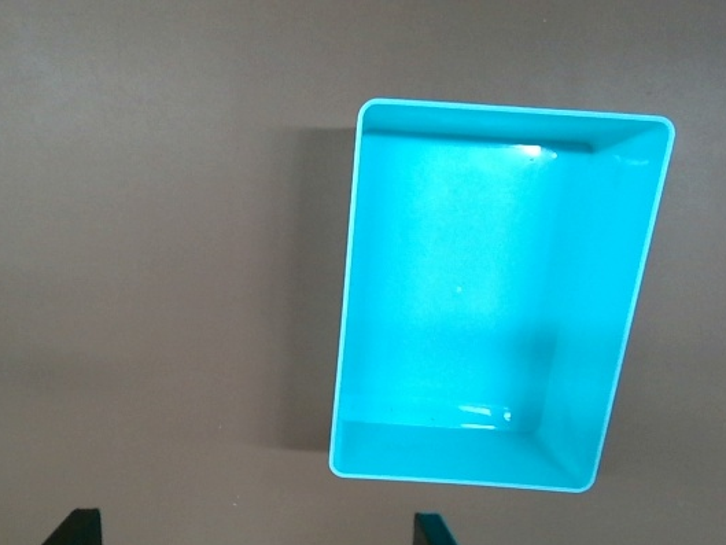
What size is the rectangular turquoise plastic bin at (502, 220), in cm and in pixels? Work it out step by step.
Physical span ≈ 31.7 cm
Edge pixels: (485, 485), (517, 108)
Apparent span = √((517 − 485)² + (485 − 108)²) = 378 px
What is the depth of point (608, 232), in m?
0.452
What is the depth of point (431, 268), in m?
0.528
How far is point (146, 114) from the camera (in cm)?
50.2
